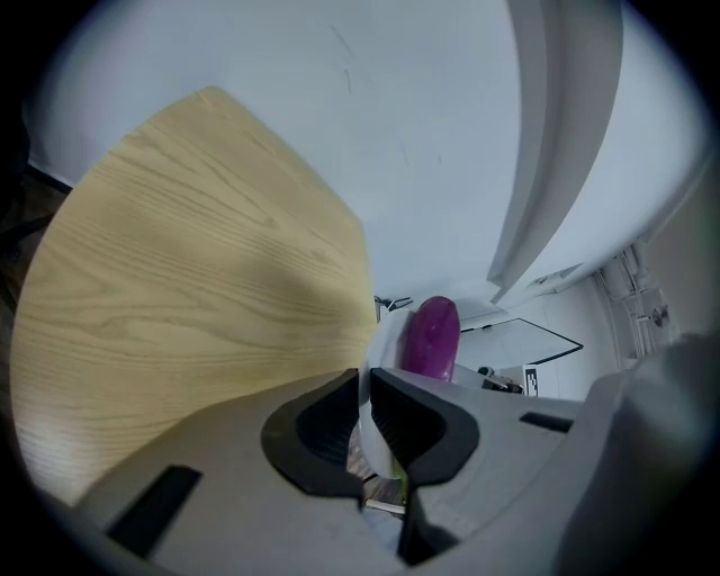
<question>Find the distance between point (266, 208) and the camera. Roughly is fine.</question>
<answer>24 centimeters.</answer>
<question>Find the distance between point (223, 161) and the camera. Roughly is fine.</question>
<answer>17 centimeters.</answer>
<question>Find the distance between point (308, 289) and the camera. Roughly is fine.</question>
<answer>28 centimeters.</answer>
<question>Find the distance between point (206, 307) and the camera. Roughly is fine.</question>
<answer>14 centimeters.</answer>
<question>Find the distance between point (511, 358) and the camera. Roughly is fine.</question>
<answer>150 centimeters.</answer>
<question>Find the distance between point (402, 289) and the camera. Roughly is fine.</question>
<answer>143 centimeters.</answer>
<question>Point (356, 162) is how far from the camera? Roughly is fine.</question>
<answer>Estimated at 39 centimeters.</answer>
